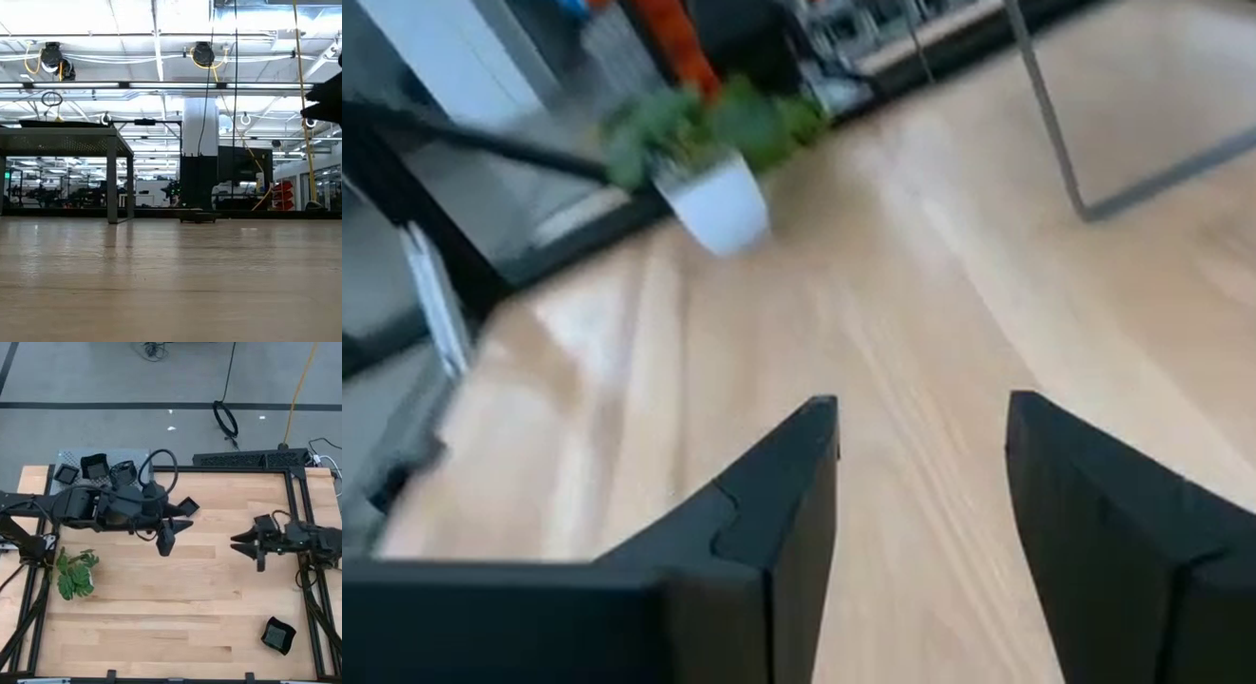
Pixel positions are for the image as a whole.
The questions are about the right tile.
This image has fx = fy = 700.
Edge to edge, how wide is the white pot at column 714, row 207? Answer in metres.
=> 0.065 m
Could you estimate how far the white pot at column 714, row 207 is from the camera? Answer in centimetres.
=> 54.1 cm
